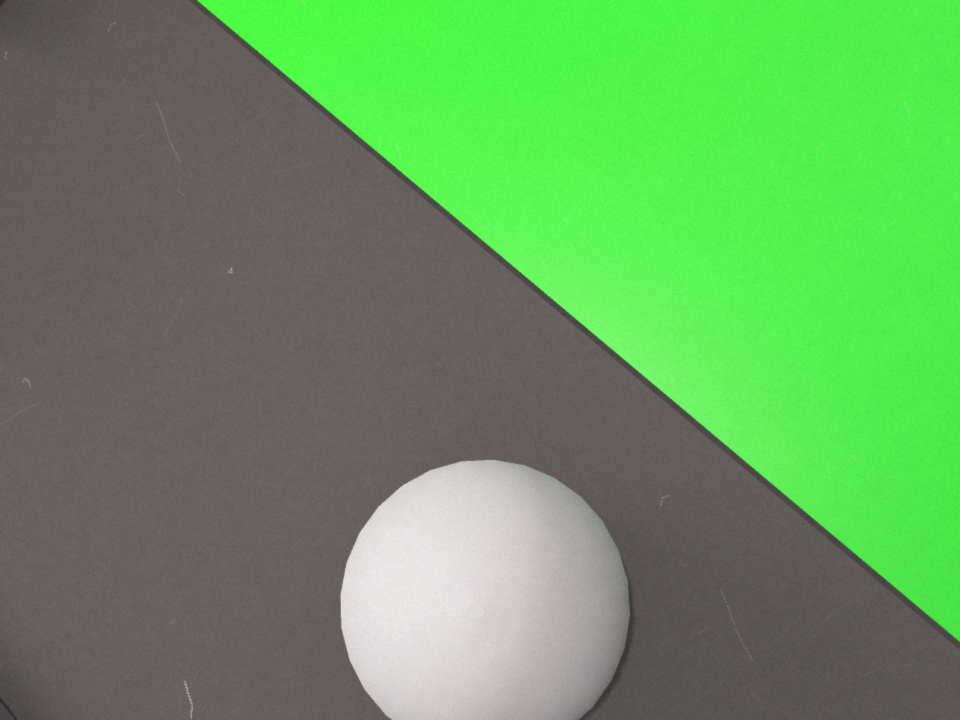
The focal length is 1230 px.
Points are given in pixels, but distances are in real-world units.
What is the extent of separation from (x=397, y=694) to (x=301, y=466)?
0.280ft

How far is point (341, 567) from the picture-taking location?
1.087ft

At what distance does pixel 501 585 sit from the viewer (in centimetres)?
26.1

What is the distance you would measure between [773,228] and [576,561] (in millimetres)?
1084

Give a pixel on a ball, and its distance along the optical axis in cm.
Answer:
(485, 598), 26.0 cm

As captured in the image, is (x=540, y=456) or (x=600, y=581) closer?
(x=600, y=581)

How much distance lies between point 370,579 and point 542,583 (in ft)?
0.127

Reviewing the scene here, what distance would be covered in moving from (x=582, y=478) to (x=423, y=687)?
0.086m

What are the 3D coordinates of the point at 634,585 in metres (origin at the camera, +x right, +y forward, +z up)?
(0.041, 0.326, -0.060)

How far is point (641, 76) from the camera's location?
4.374 ft

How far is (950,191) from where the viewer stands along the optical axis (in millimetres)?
1292

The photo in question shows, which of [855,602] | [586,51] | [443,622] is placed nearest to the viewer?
[443,622]

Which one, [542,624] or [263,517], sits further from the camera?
[263,517]

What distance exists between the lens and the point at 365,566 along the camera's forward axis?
276 mm

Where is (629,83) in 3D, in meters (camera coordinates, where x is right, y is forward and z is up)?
(0.162, 1.333, 0.299)

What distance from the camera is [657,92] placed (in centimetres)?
132.9

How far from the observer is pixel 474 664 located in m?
0.260

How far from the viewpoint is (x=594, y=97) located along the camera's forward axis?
1333 mm
